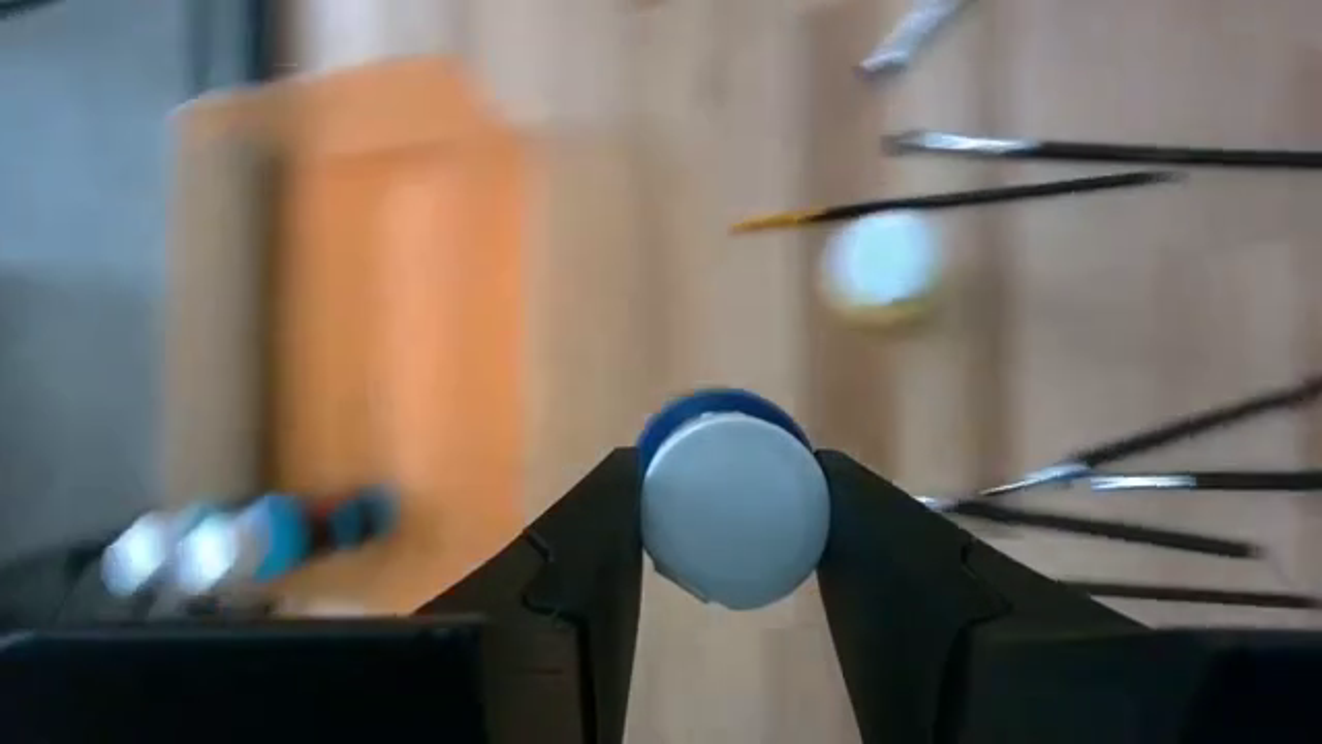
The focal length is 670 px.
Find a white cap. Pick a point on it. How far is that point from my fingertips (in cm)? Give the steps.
Where the fingertips would meet: pixel (727, 495), depth ≈ 11.0 cm
White cap: pixel (736, 505), depth ≈ 9.3 cm
Ahead = object depth − fingertip depth = 9.3 − 11.0 = -1.7 cm
Right of the fingertips ≈ 0.0 cm
Down from the fingertips ≈ -0.2 cm
Straight-line distance = √(ahead² + right² + down²) = √((-1.7)² + 0.0² + (-0.2)²) = 1.7 cm
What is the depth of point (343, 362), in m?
0.39
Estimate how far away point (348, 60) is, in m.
0.40
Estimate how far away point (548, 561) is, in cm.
7.0
